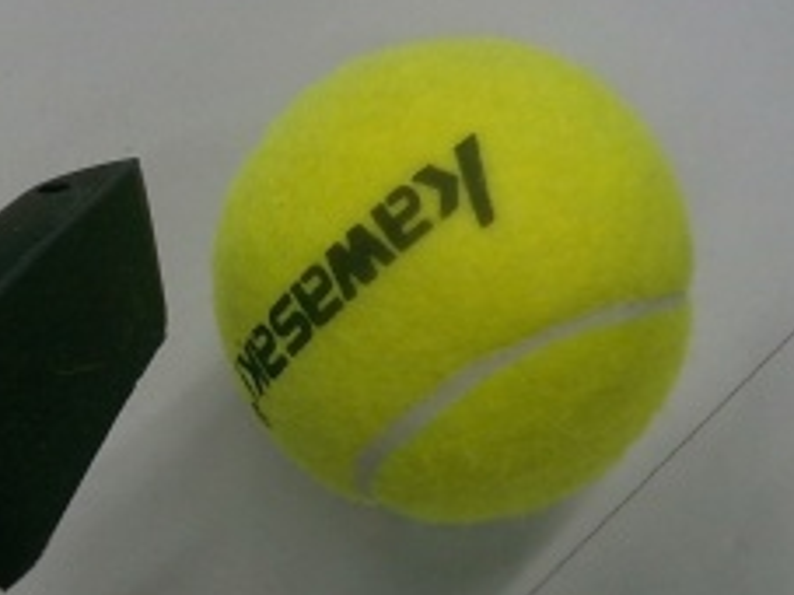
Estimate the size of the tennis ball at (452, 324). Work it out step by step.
Actual size ≈ 5.6 cm
Endpoints: (452, 40), (452, 519)
Size in the image = 519 - 40 = 479 px
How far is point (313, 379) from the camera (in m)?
0.08
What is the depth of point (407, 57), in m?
0.09
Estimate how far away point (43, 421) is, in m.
0.07
